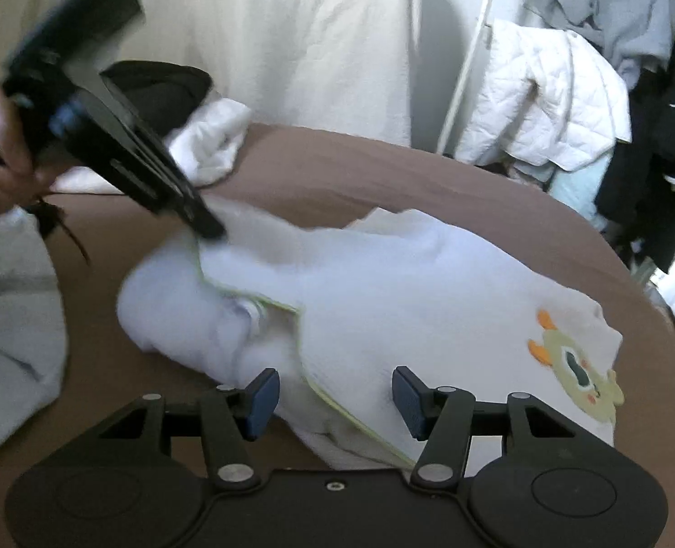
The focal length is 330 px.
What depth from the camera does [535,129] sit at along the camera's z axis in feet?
2.98

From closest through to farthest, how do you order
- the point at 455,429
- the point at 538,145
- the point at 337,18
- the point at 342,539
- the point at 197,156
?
the point at 342,539
the point at 455,429
the point at 197,156
the point at 337,18
the point at 538,145

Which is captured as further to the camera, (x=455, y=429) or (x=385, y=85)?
(x=385, y=85)

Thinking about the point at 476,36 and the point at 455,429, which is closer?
the point at 455,429

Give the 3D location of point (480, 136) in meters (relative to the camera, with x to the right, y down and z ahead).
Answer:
(0.445, -0.439, 0.941)

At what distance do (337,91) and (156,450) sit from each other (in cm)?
87.2

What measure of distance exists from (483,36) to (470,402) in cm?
112.3

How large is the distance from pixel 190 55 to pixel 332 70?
411mm

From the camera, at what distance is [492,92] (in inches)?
33.17

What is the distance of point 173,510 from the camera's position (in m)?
0.04

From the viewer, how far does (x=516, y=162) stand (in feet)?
3.46

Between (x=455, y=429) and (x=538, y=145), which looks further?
(x=538, y=145)

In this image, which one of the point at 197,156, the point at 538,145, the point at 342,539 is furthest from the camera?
the point at 538,145

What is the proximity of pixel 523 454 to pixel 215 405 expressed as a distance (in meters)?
0.08

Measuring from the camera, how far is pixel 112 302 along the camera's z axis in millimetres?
241

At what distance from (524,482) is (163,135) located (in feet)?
1.62

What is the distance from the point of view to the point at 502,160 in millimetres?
1072

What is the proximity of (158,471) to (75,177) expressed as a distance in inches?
18.92

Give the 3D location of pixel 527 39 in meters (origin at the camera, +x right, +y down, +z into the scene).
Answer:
(0.582, -0.737, 0.738)

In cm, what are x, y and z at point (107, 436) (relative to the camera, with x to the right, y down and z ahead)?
(-5.7, 3.9, 6.3)

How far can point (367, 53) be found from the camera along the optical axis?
72.4 centimetres

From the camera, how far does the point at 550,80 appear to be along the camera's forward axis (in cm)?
75.6

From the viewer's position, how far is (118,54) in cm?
68.6
